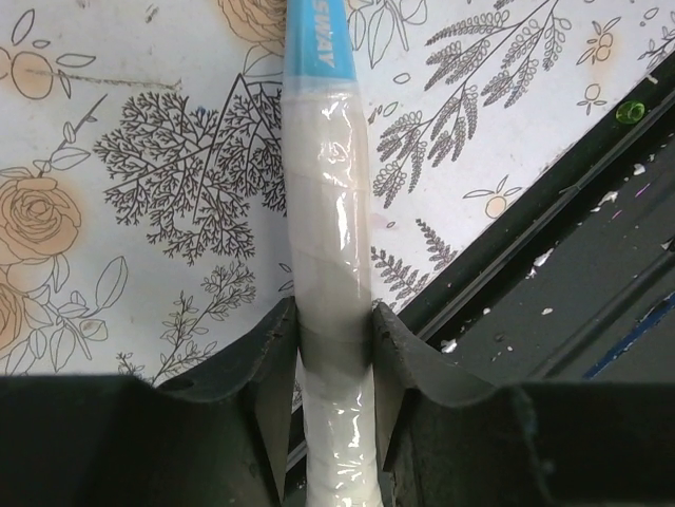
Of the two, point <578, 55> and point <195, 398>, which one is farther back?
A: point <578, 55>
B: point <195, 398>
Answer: A
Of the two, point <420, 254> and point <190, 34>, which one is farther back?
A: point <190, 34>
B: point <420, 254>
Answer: B
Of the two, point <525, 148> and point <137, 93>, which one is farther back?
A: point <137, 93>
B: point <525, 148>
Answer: B
